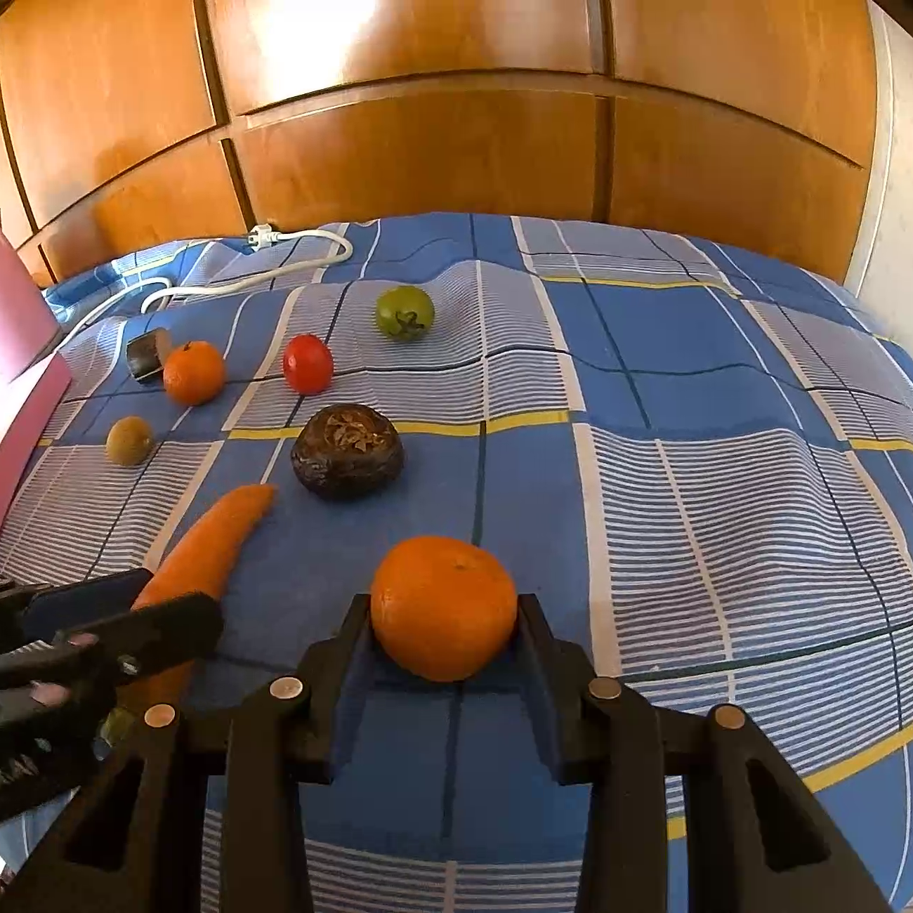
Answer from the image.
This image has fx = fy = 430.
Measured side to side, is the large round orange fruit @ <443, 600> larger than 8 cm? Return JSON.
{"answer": false}
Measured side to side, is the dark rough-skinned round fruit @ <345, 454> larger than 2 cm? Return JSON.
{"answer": true}
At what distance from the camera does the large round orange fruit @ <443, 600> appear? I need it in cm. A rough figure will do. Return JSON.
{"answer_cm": 10}
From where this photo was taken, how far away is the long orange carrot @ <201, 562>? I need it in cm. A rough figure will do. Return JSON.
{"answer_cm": 13}
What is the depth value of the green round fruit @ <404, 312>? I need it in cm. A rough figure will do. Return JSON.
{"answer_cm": 21}
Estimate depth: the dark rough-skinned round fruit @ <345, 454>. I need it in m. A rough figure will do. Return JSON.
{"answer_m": 0.15}
